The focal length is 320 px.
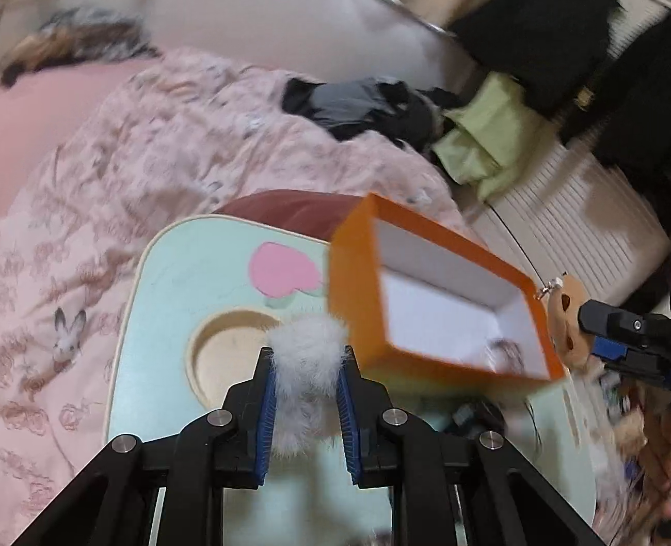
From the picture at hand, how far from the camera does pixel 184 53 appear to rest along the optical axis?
70.6 cm

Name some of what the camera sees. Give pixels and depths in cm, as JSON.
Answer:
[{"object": "pink bed", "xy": [48, 213], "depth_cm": 29.3}, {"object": "white pompom", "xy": [304, 378], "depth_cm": 10.7}]

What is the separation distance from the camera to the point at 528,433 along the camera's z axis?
0.276 m

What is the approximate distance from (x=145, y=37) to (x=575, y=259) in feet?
5.500

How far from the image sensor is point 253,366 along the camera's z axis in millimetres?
192

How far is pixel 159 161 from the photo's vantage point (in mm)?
388

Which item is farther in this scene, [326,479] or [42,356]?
[42,356]

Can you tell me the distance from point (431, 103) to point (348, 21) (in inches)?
18.29

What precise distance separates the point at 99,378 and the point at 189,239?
185 millimetres

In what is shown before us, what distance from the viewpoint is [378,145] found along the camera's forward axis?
2.221 ft

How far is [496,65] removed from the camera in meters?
0.846

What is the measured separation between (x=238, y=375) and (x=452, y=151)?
45.64 inches

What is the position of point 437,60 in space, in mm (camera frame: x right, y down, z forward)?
(473, -926, 1117)

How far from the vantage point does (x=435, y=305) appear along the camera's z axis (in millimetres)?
301

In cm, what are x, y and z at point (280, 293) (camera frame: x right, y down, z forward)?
(-3.9, 1.4, 22.3)

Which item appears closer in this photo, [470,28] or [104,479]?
[104,479]

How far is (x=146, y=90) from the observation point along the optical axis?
57.8cm

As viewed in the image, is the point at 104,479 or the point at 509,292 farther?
the point at 509,292
